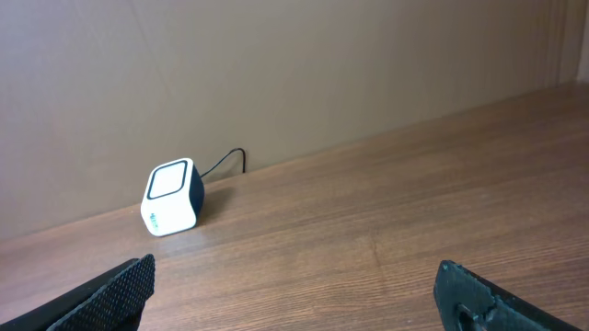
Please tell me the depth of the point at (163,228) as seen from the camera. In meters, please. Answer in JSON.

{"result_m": 0.512}

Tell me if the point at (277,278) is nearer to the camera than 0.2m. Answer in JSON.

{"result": false}

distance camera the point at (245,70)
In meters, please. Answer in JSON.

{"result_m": 0.569}

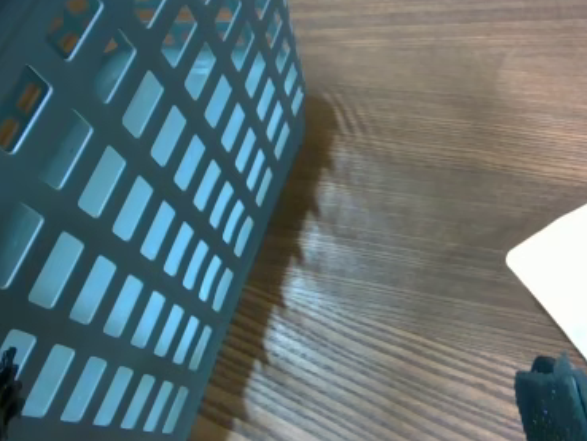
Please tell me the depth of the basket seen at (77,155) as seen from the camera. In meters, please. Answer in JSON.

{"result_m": 0.178}

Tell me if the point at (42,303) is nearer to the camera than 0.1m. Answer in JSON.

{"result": false}

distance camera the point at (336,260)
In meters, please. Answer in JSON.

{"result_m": 0.359}

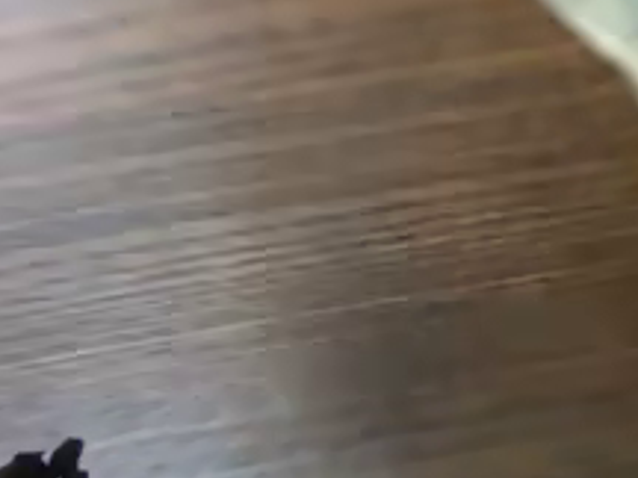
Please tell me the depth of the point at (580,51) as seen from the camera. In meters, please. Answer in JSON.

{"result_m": 0.126}

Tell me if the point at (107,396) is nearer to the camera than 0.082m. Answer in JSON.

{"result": false}

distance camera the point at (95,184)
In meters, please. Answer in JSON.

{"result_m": 0.140}

